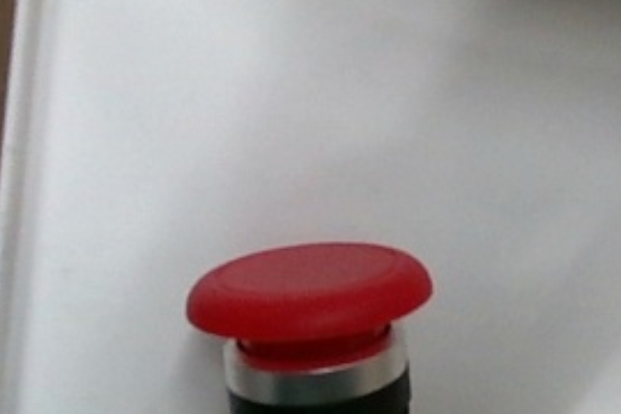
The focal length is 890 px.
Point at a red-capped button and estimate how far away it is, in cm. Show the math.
Location: (316, 302)
Opposite edges: (187, 307), (428, 297)
Size in pixels = √((428 - 187)² + (307 - 297)²) = 241 px
Real size ≈ 3.7 cm
Distance from the camera = focal length · real size / size in pixels = 890 · 3.7 / 241 = 13.7 cm
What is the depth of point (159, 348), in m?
0.161
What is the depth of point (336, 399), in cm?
13.0
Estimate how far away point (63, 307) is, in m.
0.157
